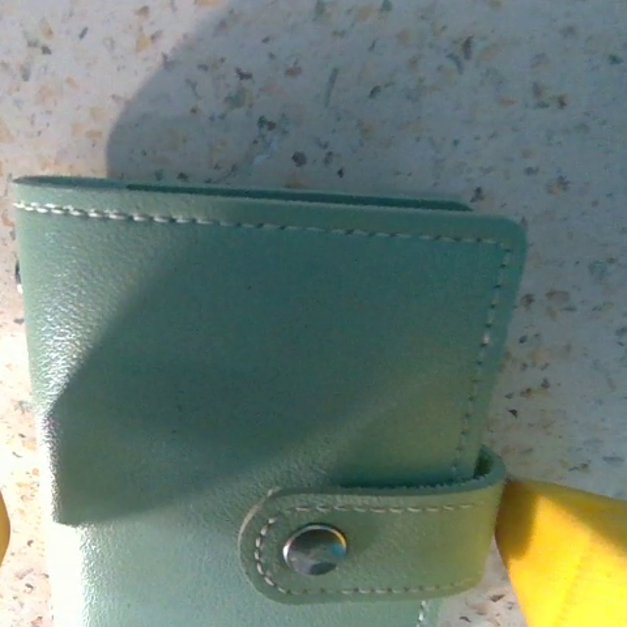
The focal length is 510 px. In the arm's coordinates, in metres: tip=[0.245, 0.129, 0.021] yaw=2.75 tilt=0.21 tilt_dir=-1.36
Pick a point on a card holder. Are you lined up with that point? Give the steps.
Card holder: pixel (268, 392)
Where the gripper would land: (249, 508)
Error right in the picture ≈ 0.004 m
Error up in the picture ≈ 0.027 m
Picture right, in the arm's axes = (cos(yaw), sin(yaw)) = (cos(2.75), sin(2.75)) = (-0.924, 0.382)
Picture up, in the arm's axes = (-sin(yaw), cos(yaw)) = (-0.382, -0.924)
Move = error right × picture right + error up × picture up = 0.004 × (-0.924, 0.382) + 0.027 × (-0.382, -0.924) = (-0.014, -0.023) m
New position = tip + move = (0.245, 0.129) + (-0.014, -0.023) = (0.231, 0.106) m
Length of the move = √((-0.014)² + (-0.023)²) = 0.027 m
Lined up (within 0.02 m)? 0.027 ≥ 0.02, so no
